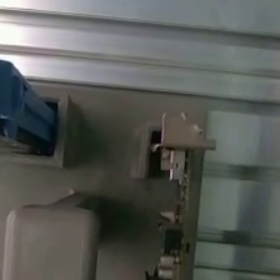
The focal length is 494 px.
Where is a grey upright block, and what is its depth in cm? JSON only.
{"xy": [49, 252], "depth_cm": 15.4}
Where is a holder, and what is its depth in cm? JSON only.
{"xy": [94, 178], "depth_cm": 29.3}
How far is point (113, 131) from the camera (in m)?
0.29
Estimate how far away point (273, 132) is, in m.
0.30
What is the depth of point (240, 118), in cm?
29.7
